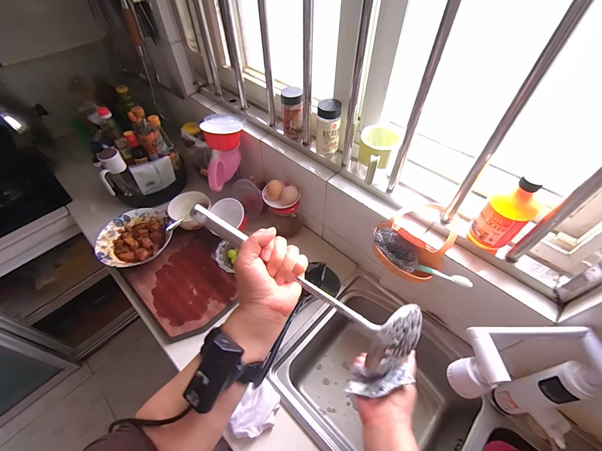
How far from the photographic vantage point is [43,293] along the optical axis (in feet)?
3.770

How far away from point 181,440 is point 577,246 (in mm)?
672

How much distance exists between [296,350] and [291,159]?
518mm

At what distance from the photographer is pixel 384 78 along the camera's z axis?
0.568m

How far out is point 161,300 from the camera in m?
0.745

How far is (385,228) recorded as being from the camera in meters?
0.609

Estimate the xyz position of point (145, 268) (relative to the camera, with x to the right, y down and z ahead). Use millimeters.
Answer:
(-434, 120, 786)

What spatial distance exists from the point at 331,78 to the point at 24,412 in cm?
177.5

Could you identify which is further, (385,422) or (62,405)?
(62,405)

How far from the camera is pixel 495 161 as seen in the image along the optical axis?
450mm

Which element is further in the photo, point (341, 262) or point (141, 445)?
point (341, 262)

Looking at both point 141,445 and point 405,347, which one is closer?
point 141,445

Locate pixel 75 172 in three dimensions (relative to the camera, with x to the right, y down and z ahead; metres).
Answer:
(-0.766, -0.179, 0.960)

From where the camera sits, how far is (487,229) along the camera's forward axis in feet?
1.632

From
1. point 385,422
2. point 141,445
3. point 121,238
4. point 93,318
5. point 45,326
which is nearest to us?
point 141,445

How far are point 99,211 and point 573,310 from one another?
130.8 centimetres

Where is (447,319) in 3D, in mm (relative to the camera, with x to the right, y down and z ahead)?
(353, 227, 683)

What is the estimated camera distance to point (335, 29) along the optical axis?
1.829 ft

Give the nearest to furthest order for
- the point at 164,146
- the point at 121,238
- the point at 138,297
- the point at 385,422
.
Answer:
the point at 385,422
the point at 138,297
the point at 121,238
the point at 164,146

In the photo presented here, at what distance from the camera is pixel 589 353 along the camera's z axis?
414 millimetres

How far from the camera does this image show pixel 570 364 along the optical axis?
17.63 inches

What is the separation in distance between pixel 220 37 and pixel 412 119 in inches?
26.86

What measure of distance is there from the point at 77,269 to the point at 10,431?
2.329ft
